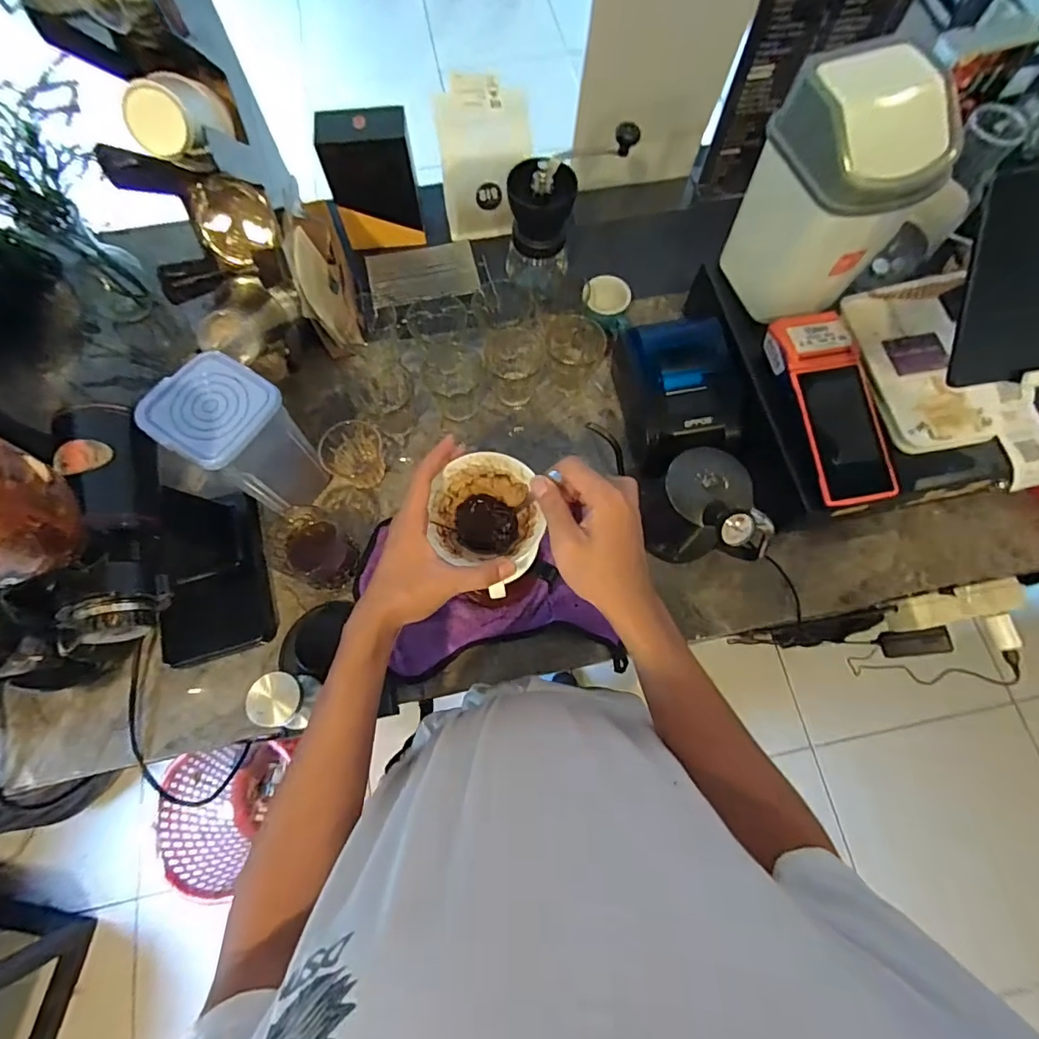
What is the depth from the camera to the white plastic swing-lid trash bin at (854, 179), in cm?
53.1
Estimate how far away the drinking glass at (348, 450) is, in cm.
65.3
